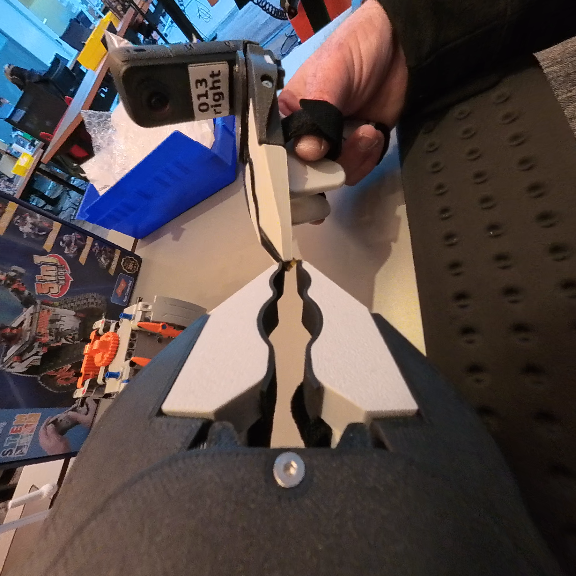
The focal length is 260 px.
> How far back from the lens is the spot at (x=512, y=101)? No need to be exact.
18 cm.
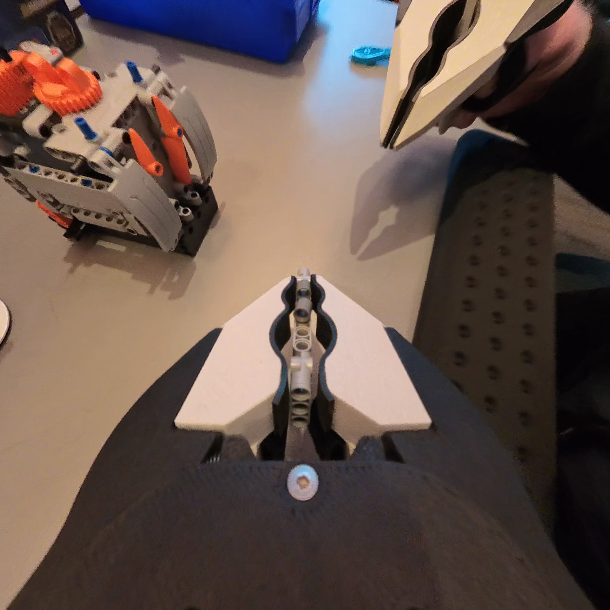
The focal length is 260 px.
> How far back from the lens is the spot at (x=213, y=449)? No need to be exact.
6 cm.
